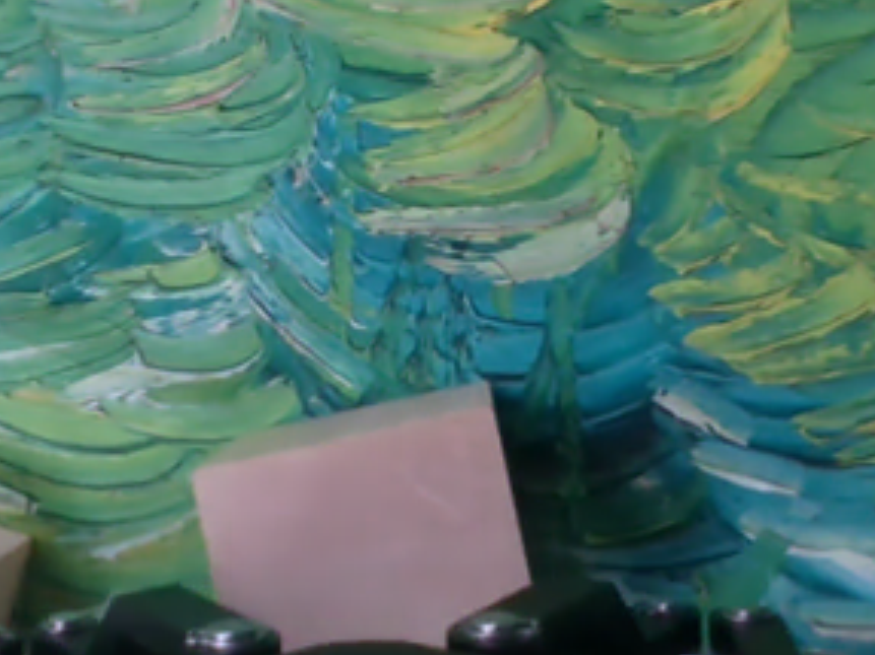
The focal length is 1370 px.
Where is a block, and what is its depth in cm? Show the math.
Pixel: (361, 531)
Edge pixels: (210, 567), (511, 502)
Apparent size = √((511 - 210)² + (567 - 502)²) = 308 px
True size ≈ 5.8 cm
Distance from the camera = focal length × true size / apparent size = 1370 × 5.8 / 308 = 25.8 cm
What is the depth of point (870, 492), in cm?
30.7
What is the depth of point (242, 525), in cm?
25.9
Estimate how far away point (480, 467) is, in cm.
25.6
